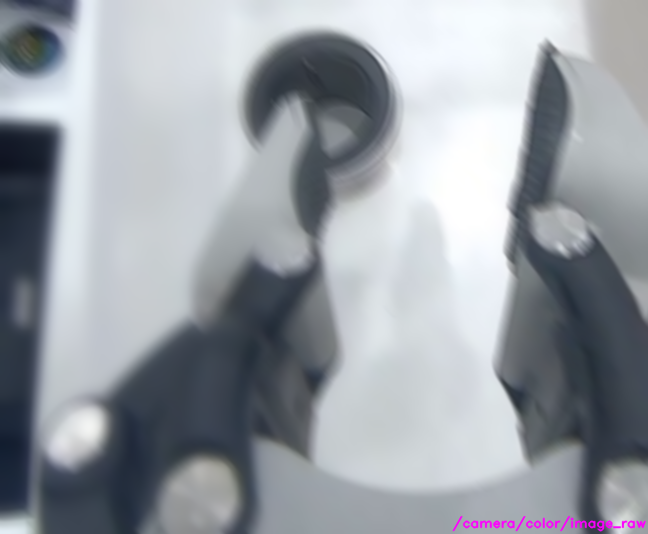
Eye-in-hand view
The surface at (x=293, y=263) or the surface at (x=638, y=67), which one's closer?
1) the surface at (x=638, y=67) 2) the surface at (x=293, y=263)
2
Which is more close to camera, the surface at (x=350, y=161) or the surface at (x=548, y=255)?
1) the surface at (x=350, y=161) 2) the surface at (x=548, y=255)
2
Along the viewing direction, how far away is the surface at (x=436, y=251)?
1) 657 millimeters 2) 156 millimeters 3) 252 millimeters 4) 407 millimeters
3
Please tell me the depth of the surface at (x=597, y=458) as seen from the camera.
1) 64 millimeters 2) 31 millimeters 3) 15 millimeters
1
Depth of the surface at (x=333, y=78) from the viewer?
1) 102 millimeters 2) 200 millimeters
2
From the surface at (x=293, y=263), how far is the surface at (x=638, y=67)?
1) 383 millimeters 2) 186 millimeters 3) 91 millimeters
2
